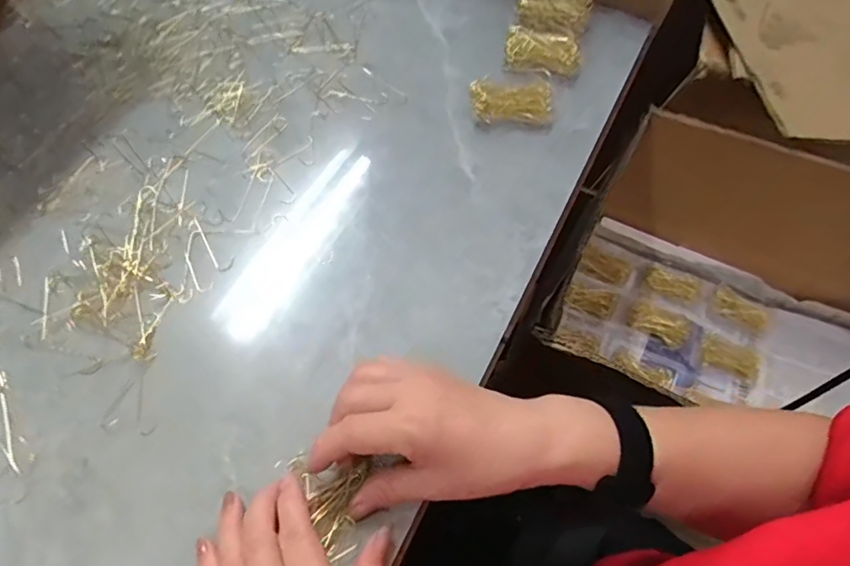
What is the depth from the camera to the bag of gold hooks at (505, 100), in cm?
47.5
